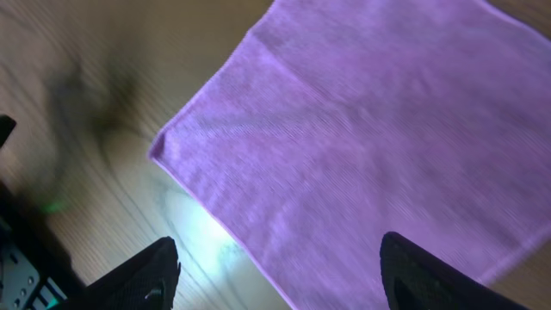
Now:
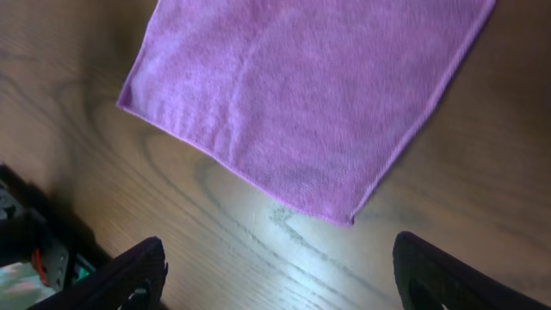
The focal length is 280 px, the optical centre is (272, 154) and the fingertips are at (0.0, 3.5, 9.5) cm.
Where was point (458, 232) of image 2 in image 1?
out of view
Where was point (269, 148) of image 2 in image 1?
[305, 267]
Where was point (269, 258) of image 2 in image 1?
out of view
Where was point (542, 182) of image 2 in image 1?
out of view
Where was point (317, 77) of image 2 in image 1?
[371, 230]
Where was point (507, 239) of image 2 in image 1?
out of view
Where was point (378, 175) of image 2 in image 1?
out of view
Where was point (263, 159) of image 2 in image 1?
[296, 274]
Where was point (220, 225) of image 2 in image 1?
out of view
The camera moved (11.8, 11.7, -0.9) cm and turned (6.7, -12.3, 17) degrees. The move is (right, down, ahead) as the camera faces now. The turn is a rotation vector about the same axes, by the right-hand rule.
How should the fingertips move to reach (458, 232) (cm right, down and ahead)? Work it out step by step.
In image 1: out of view, so can't triangulate
Estimated depth ≈ 17.4 cm
Right of the camera ≈ 11.7 cm
Down from the camera ≈ 4.9 cm
Offset = (right, down, depth) - fingertips = (11.7, 4.9, 17.4) - (0.0, 3.5, 9.5) = (11.7, 1.4, 7.9) cm
Between the fingers? no
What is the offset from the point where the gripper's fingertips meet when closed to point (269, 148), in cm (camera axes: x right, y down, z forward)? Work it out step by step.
In image 1: (305, 267)
Lens distortion: small
With the camera's turn undone = (305, 267) rotated by (-6.7, 12.3, -17) degrees = (413, 290)
Shift in x = 413 - 269 = 144 px
Pixels from centre = 413 - 272 = 141 px
Depth = (focal length * move right - pixels from centre * move ahead) / shift = (280 * 11.8 - 141 * (-0.9)) / 144 = (3304 - (-126.9)) / 144 = 3430.9 / 144 = 23.8 cm
Right of the camera = (x - centre x) * depth / focal length = (269 - 272) * 23.8 / 280 = -0.3 cm
Down from the camera = (y - centre y) * depth / focal length = (148 - 154) * 23.8 / 280 = -0.5 cm
Offset = (right, down, depth) - fingertips = (-0.3, -0.5, 23.8) - (0.0, 3.5, 9.5) = (-0.3, -4.0, 14.3) cm
Between the fingers? no
